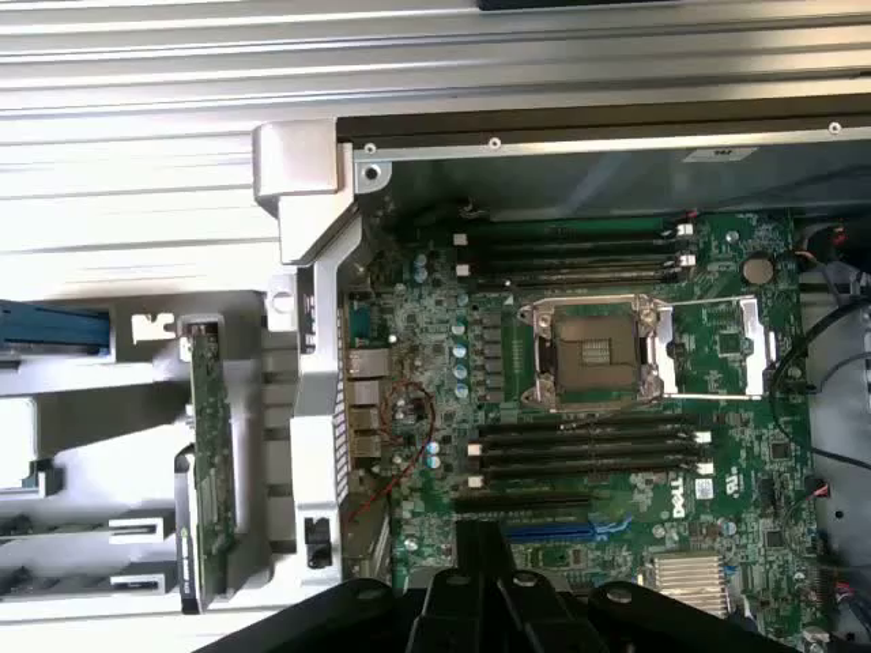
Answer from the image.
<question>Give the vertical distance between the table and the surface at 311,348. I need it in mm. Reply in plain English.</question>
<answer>It's 146 mm up.</answer>
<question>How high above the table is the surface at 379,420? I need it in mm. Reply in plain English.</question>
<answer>It's 21 mm up.</answer>
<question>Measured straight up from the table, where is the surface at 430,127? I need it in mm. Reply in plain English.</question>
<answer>Its height is 165 mm.</answer>
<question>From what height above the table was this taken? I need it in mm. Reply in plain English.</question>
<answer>The camera is at 370 mm.</answer>
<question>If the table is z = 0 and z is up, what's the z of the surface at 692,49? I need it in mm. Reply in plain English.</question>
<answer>It's 0 mm up.</answer>
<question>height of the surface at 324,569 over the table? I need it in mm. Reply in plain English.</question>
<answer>It's 159 mm up.</answer>
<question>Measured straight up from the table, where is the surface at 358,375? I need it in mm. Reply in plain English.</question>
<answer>It's 39 mm up.</answer>
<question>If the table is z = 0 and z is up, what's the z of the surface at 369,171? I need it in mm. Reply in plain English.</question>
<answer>Its height is 158 mm.</answer>
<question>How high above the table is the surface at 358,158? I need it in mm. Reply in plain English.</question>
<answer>It's 162 mm up.</answer>
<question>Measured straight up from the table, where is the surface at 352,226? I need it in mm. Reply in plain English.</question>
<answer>Its height is 147 mm.</answer>
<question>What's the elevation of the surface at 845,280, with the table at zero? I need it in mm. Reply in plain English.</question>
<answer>Its height is 0 mm.</answer>
